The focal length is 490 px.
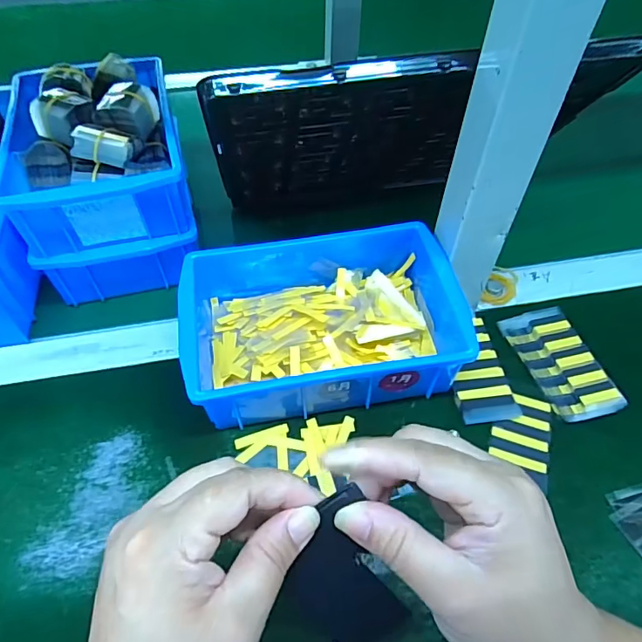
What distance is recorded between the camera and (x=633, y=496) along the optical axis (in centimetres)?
32.9

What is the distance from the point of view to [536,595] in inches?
6.78

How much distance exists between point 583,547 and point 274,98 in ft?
1.152

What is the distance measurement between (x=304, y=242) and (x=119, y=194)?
14.6cm

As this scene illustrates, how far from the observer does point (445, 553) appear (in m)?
0.187

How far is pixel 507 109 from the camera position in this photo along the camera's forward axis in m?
0.278

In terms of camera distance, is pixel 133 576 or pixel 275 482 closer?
pixel 133 576

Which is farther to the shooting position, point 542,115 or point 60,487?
point 60,487

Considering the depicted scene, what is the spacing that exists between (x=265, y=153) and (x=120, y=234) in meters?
0.136

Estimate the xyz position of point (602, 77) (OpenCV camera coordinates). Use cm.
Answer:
(19.6, -17.0, 34.0)

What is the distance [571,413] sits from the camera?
36.2 cm

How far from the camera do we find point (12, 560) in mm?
305

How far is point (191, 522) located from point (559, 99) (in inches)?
11.42

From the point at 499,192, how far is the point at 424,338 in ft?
0.414

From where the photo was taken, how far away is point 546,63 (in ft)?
0.854

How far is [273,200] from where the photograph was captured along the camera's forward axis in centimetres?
52.2

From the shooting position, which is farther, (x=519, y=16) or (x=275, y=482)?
(x=519, y=16)

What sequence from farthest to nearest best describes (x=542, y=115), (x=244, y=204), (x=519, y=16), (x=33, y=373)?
(x=244, y=204) → (x=33, y=373) → (x=542, y=115) → (x=519, y=16)

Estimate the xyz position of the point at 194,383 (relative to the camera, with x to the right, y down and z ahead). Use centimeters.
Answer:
(-8.2, 4.0, 31.5)

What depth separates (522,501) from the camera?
0.603 feet

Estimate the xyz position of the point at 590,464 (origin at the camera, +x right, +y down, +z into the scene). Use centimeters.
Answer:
(19.1, 10.2, 34.5)

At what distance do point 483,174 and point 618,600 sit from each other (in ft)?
0.895

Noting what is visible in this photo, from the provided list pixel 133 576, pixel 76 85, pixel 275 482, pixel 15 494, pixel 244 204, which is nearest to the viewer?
pixel 133 576
